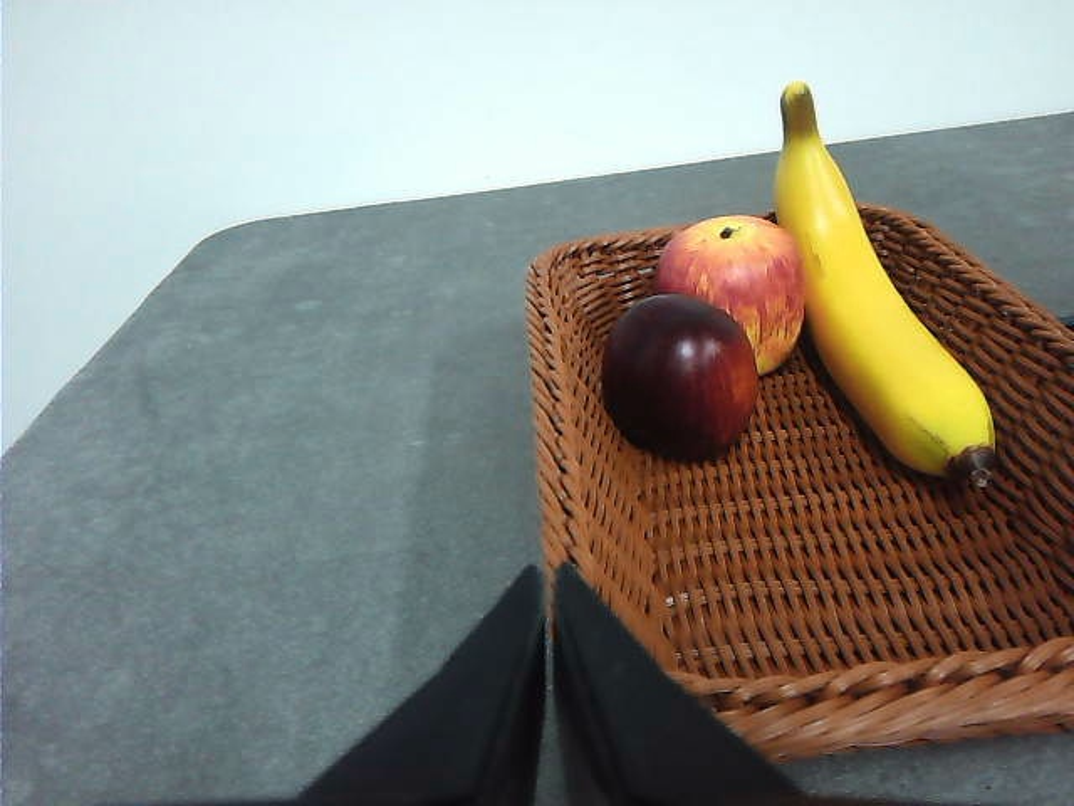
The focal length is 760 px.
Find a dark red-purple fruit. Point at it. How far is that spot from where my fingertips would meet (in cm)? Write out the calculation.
Where the fingertips would meet: pixel (555, 587), depth ≈ 12.3 cm
Dark red-purple fruit: pixel (680, 365), depth ≈ 29.4 cm
Ahead = object depth - fingertip depth = 29.4 - 12.3 = 17.1 cm
Right of the fingertips ≈ 5.0 cm
Down from the fingertips ≈ -4.5 cm
Distance = √(ahead² + right² + down²) = √(17.1² + 5.0² + (-4.5)²) = 18.4 cm
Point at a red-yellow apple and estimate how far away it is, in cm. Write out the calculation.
Location: (732, 261)
Opposite edges: (683, 230), (801, 324)
Span in pixels = √((801 - 683)² + (324 - 230)²) = 151 px
Actual span ≈ 6.9 cm
Distance from the camera = focal length · actual span / span in pixels = 760 · 6.9 / 151 = 34.7 cm
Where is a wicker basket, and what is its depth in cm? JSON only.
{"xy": [844, 600], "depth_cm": 25.2}
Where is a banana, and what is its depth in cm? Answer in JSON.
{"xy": [908, 387], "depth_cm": 28.7}
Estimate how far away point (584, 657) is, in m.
0.091
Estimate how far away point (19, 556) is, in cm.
32.9
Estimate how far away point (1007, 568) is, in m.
0.256
